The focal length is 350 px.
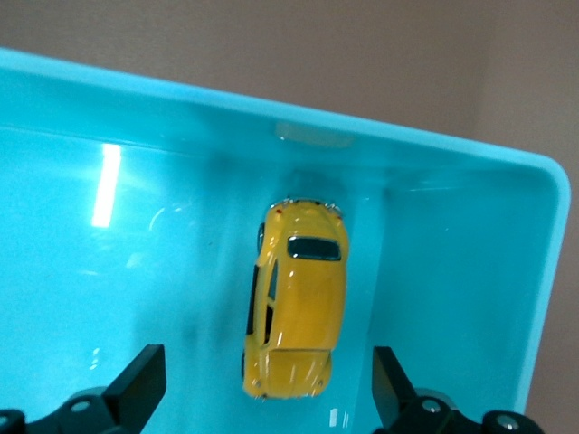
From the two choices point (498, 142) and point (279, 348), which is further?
point (498, 142)

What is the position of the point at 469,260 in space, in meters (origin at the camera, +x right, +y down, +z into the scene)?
(0.072, 0.016, 0.142)

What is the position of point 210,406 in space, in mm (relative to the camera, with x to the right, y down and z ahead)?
(-47, 106, 199)

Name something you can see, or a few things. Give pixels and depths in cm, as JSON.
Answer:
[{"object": "bin wall", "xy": [311, 136], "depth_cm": 10.6}, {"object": "car", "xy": [296, 313], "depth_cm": 15.0}]

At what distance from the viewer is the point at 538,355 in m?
0.246

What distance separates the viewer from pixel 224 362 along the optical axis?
197mm

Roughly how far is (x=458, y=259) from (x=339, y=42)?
130mm

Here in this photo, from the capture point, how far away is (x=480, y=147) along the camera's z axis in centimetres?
10.3

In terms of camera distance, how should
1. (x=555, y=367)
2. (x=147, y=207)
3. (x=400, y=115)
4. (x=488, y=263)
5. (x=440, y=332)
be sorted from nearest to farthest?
1. (x=488, y=263)
2. (x=440, y=332)
3. (x=147, y=207)
4. (x=400, y=115)
5. (x=555, y=367)

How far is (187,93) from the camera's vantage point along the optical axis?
0.083m

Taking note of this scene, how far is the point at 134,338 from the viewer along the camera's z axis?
7.31 inches

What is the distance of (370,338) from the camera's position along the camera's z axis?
0.209m

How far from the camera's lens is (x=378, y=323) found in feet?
0.661

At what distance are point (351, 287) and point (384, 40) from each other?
14.2 centimetres

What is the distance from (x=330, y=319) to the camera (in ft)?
0.506

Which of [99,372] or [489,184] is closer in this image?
[489,184]

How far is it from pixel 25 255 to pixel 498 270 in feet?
0.683

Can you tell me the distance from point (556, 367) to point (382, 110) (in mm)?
227
